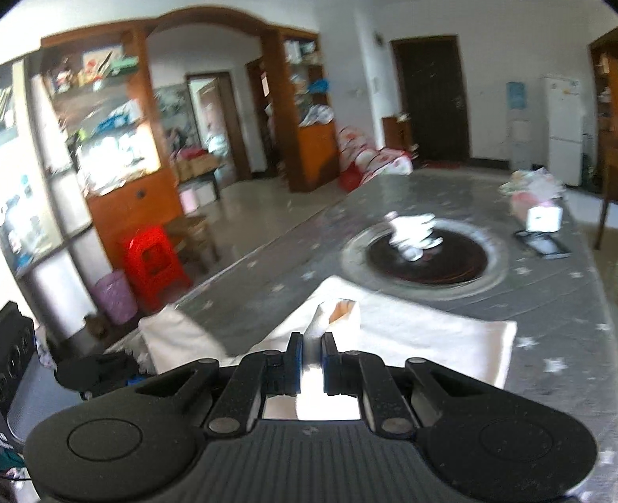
Hey, which is nearer the camera, the red stool located at (152, 259) or the phone located at (541, 243)? Tell me briefly. Answer: The phone, I think.
the camera and pixel (79, 210) more than 3 m apart? Answer yes or no. Answer: No.
Depth to pixel (500, 92), please. I need it in m. A rough figure will do. Tell me briefly. Answer: Its depth is about 3.0 m.
how far is it the phone located at (541, 243) to the red stool located at (152, 259)
I need it in m. A rough figure will do. Tell me briefly. Answer: approx 2.0 m
Estimate the camera's range to pixel (237, 192). I need it in m. A rough figure will do. Tell me briefly. Answer: Its depth is about 4.4 m.
What's the spatial distance between pixel (417, 97) and pixel (79, 211)? I need it in m. A rough figure will do. Tell me briefly. Answer: 4.4 m or so.
Find the depth of pixel (79, 211). I need it in m. A rough figure will do. Tell me briefly. Answer: Depth: 1.5 m.
